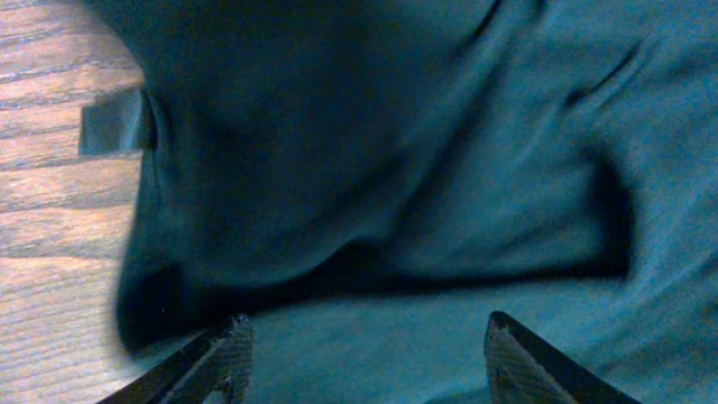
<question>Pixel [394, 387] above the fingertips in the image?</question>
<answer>no</answer>
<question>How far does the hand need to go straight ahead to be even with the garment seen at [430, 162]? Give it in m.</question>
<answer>0.067 m</answer>
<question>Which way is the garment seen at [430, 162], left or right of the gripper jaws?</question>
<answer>right</answer>
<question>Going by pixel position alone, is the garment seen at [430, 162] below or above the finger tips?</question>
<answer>above</answer>
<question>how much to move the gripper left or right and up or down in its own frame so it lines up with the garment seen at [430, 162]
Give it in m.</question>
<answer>right by 0.028 m / up by 0.023 m</answer>
